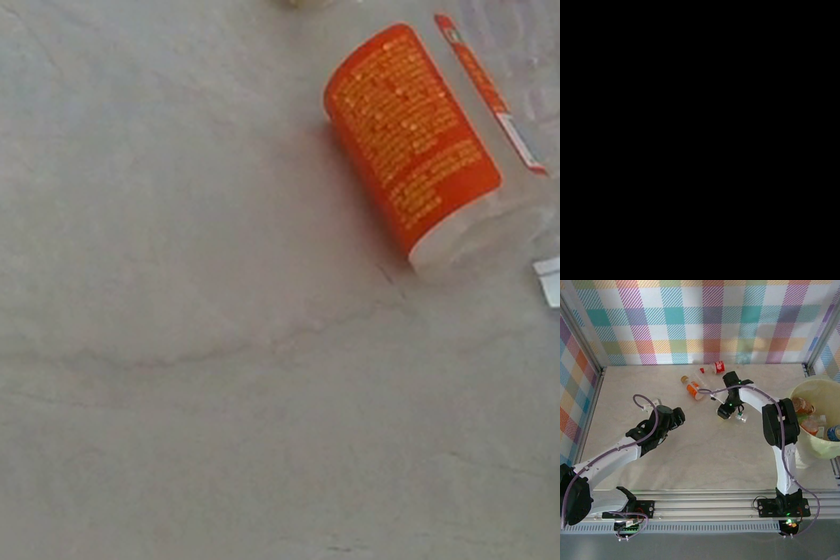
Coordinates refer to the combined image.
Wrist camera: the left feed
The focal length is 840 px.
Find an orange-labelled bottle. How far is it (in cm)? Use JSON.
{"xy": [418, 145], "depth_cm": 29.9}
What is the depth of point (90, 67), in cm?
31.4
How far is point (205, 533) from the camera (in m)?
0.27
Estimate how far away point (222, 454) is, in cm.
27.8
